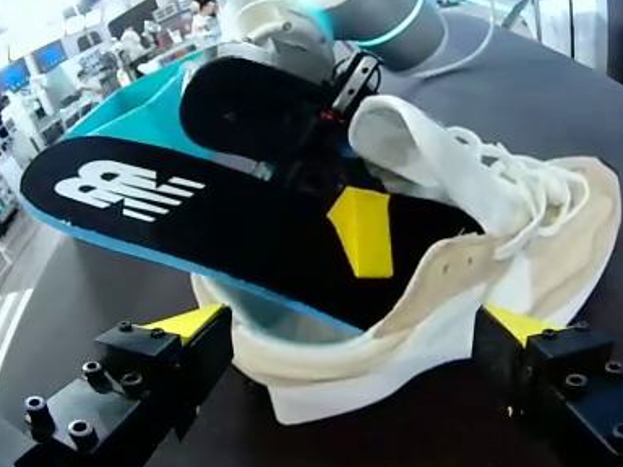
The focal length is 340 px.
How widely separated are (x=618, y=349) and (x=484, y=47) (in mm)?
596

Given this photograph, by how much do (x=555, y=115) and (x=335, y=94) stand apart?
31.2cm

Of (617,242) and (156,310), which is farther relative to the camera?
(156,310)

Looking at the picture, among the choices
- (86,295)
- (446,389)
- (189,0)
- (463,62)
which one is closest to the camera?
(446,389)

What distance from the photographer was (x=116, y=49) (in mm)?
4713

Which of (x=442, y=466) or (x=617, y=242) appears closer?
(x=442, y=466)

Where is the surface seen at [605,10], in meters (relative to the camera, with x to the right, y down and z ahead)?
(1.542, -1.125, 1.005)

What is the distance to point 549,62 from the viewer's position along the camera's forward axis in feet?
1.36

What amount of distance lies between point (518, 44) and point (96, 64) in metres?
6.44

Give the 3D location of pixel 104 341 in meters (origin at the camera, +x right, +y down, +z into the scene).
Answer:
(-0.053, 0.029, 0.073)

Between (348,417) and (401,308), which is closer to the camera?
(401,308)

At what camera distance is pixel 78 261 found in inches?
17.46

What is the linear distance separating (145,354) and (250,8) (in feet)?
0.95

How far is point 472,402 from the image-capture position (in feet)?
0.56

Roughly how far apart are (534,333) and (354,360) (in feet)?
0.31

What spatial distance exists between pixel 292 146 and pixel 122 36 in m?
6.58

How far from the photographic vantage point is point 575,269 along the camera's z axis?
0.488 ft

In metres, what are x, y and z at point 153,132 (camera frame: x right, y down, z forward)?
(-0.212, -0.124, 0.405)

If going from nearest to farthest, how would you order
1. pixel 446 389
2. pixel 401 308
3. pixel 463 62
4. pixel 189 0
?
pixel 401 308 → pixel 446 389 → pixel 463 62 → pixel 189 0

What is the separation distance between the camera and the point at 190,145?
1.556 ft

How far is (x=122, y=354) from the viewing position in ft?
0.24

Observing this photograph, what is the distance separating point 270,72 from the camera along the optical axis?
17.9 cm

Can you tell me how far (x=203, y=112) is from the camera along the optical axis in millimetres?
187
